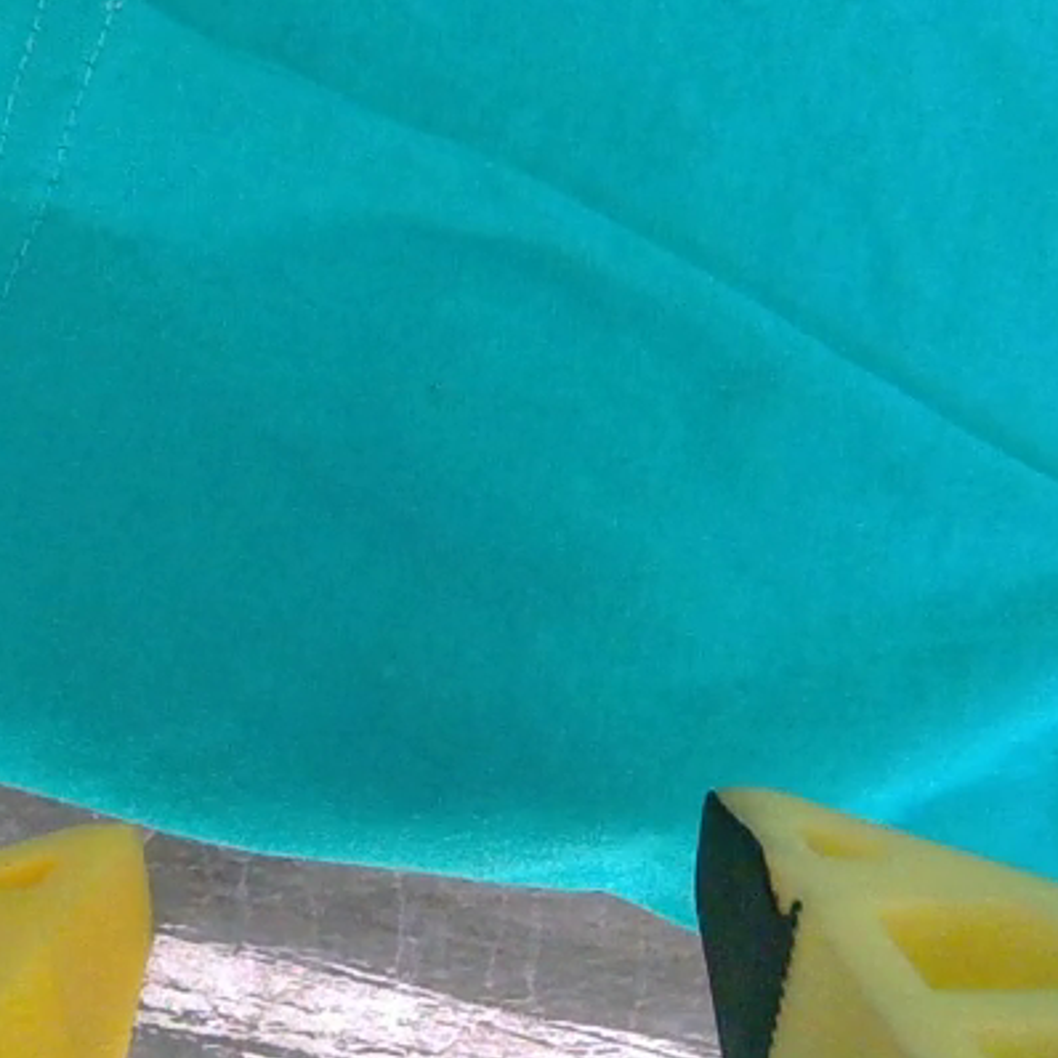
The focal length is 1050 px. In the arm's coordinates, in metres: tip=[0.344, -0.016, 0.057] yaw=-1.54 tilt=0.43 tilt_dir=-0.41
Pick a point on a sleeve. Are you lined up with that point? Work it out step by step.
Sleeve: at (370, 540)
Spot straight below the gripper: (365, 719)
Error right in the image: about 0.002 m
Error up in the image: about 0.022 m
Image right, in the arm's axes = (cos(yaw), sin(yaw)) = (cos(-1.54), sin(-1.54)) = (0.031, -1.000)
Image up, in the arm's axes = (-sin(yaw), cos(yaw)) = (1.000, 0.031)
Move = error right * image right + error up * image up = 0.002 * (0.031, -1.000) + 0.022 * (1.000, 0.031) = (0.022, -0.001) m
New position = tip + move = (0.344, -0.016) + (0.022, -0.001) = (0.366, -0.017) m
Distance to move = sqrt(0.022^2 + (-0.001)^2) = 0.022 m
Lined up (within 0.02 m)? 0.022 >= 0.02, so no
